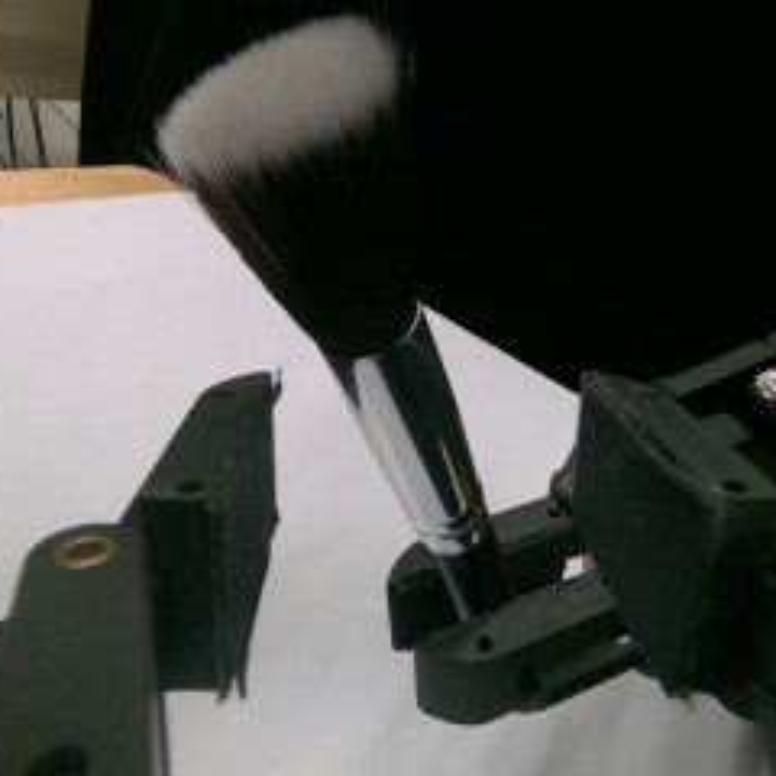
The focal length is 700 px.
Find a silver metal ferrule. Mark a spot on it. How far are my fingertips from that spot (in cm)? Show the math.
Where the fingertips would meet: pixel (413, 434), depth ≈ 11.4 cm
Silver metal ferrule: pixel (396, 389), depth ≈ 8.7 cm
Ahead = object depth − fingertip depth = 8.7 − 11.4 = -2.7 cm
Right of the fingertips ≈ -0.4 cm
Down from the fingertips ≈ -0.7 cm
Distance = √(ahead² + right² + down²) = √((-2.7)² + (-0.4)² + (-0.7)²) = 2.8 cm
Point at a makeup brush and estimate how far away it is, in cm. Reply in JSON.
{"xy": [282, 134], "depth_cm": 6.4}
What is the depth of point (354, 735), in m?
0.224
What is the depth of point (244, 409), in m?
0.090
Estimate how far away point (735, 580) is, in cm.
7.5
